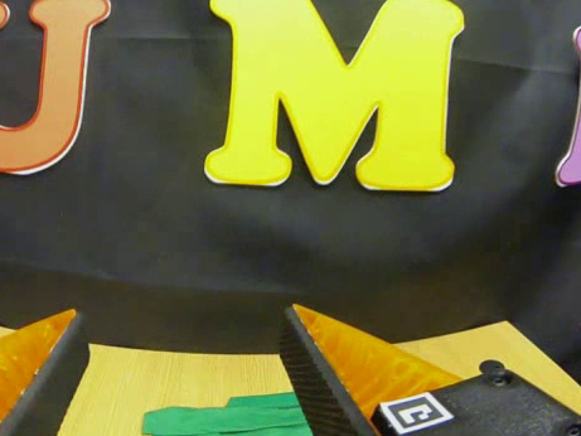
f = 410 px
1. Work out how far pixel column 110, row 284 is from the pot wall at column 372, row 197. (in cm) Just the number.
Can't see any pot wall
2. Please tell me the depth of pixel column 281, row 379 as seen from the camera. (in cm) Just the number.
59.7
